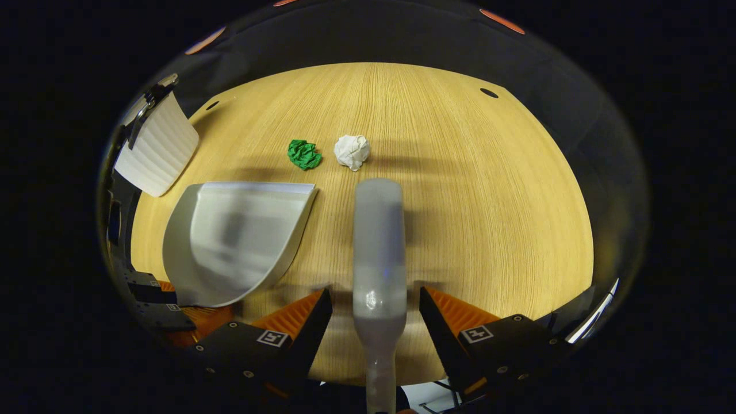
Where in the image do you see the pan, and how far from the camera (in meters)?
(236, 236), 0.170 meters

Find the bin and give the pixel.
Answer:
[155,150]

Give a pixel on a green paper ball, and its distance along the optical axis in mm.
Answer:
(303, 153), 192 mm

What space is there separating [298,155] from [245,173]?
87 mm

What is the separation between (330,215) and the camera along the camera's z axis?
0.18 metres

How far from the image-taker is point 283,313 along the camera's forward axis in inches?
3.85

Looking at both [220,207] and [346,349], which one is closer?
[346,349]

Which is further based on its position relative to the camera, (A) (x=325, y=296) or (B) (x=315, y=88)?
(B) (x=315, y=88)

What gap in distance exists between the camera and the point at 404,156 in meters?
0.20

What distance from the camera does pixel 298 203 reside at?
18.5 cm

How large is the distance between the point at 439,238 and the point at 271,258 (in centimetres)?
16.8

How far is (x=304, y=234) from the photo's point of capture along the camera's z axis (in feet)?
0.56

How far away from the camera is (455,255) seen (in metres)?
0.16

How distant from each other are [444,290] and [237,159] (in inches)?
12.57

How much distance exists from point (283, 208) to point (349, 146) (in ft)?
0.34

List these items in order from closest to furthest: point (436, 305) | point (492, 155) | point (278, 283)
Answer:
point (436, 305) < point (278, 283) < point (492, 155)

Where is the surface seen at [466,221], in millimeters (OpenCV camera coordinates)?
(100, 12, 170)

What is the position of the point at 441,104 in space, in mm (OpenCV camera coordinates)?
(129, -215, 255)

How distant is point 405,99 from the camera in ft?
0.84

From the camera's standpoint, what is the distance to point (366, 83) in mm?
281

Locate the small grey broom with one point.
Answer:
(378, 236)
